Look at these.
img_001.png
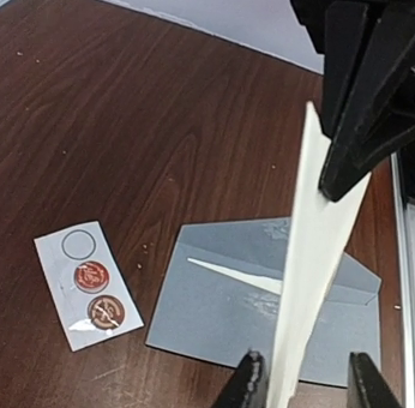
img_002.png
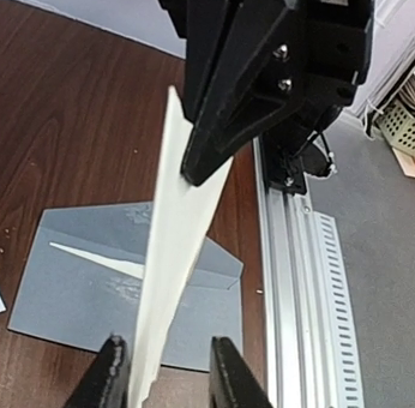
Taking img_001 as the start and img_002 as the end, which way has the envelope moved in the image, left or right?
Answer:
left
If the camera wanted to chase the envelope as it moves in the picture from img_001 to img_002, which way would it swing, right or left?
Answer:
left
